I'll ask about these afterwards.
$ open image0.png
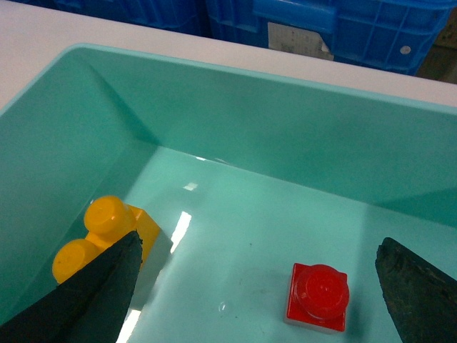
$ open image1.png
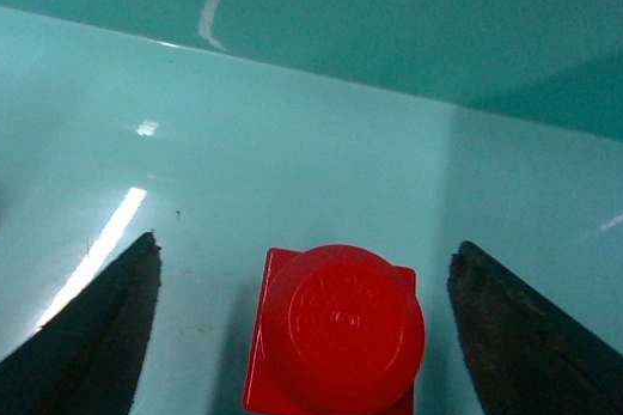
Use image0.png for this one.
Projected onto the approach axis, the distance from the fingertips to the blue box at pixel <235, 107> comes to 0.115 metres.
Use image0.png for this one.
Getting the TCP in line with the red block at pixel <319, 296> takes 0.035 metres to the right and 0.054 metres down.
